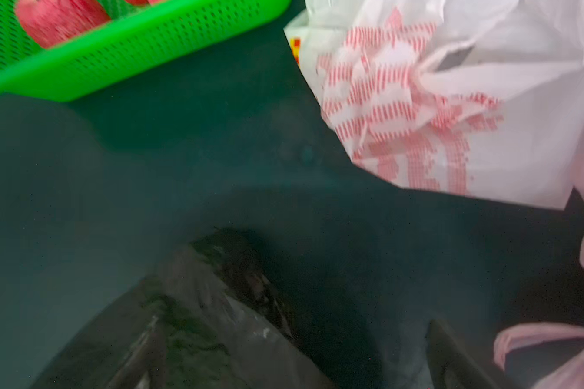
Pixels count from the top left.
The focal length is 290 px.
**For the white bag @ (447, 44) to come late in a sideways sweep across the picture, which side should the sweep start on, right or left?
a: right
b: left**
b

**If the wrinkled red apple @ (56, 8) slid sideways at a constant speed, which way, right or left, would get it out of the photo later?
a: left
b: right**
b

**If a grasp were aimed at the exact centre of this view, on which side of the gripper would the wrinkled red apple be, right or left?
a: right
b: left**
b

